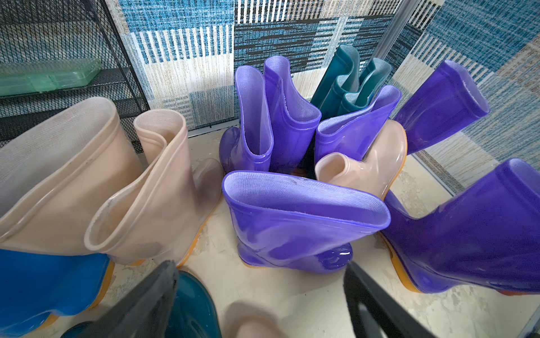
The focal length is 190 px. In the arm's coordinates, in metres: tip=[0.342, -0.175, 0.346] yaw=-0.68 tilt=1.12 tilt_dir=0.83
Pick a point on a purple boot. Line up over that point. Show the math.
Purple boot: pixel (296, 223)
Going straight down, the gripper lands at: (240, 305)
Offset right in the image ≈ 0.042 m
Offset up in the image ≈ 0.050 m
Image right, in the arm's axes = (cos(yaw), sin(yaw)) = (cos(-0.68), sin(-0.68)) = (0.778, -0.629)
Image up, in the arm's axes = (-sin(yaw), cos(yaw)) = (0.629, 0.778)
Move = offset right × image right + offset up × image up = 0.042 × (0.778, -0.629) + 0.050 × (0.629, 0.778) = (0.064, 0.012) m
New position = tip + move = (0.342, -0.175) + (0.064, 0.012) = (0.406, -0.163) m
Length of the move = √(0.064² + 0.012²) = 0.065 m
Lined up before the move (within 0.02 m)? 0.065 ≥ 0.02, so no
